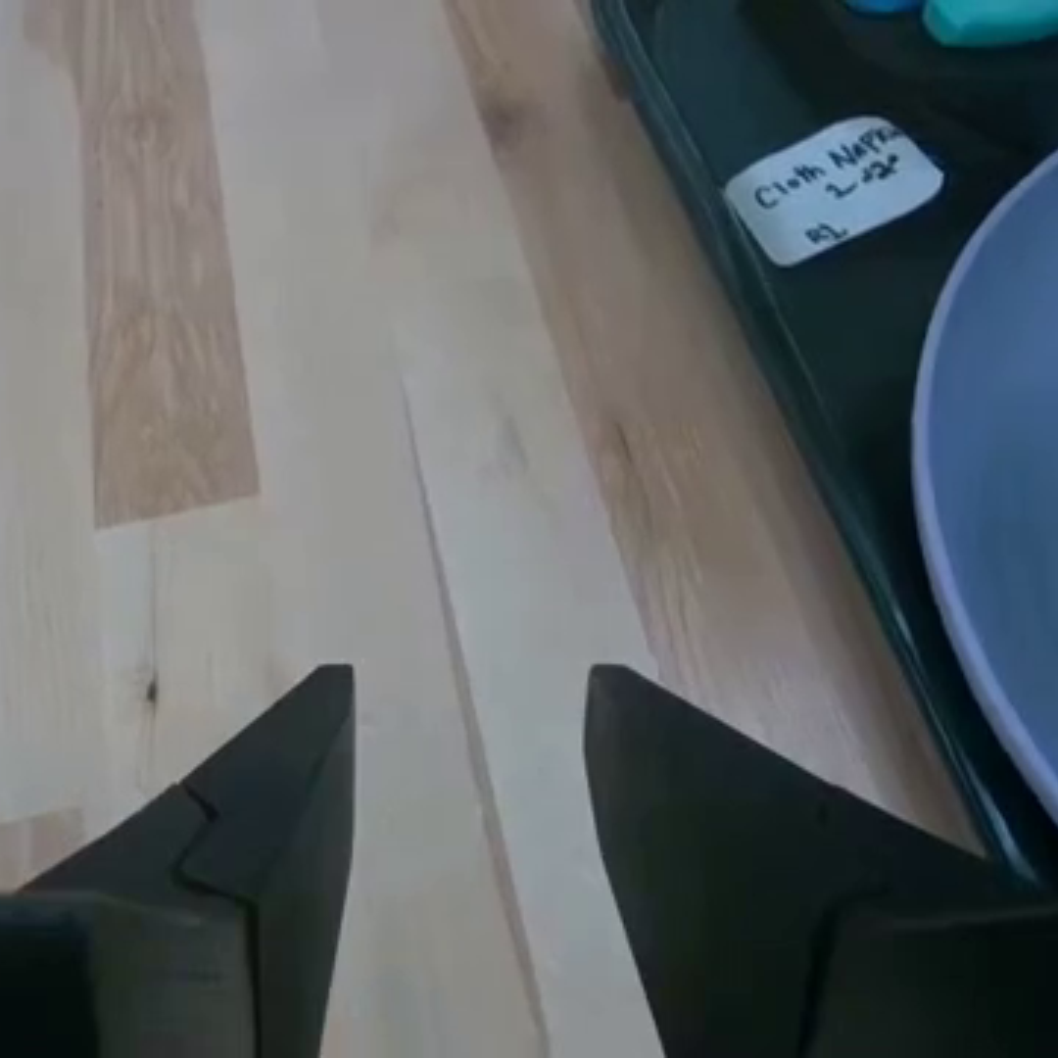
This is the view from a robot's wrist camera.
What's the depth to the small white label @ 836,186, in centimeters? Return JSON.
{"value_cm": 26.3}
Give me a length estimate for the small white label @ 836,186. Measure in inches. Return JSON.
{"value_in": 2.1}
